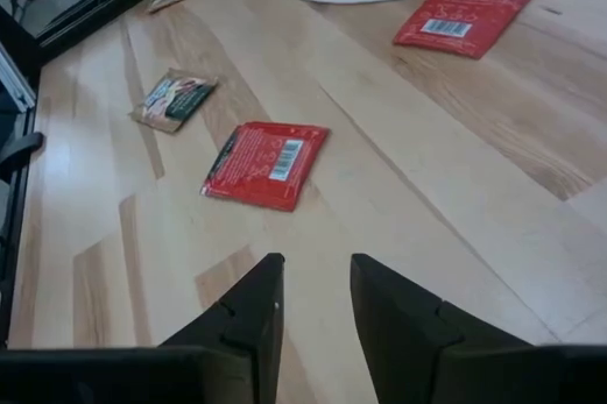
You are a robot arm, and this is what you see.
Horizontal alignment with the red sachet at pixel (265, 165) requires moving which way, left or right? Left.
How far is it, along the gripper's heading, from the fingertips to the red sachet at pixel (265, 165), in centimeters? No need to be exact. 14 centimeters.
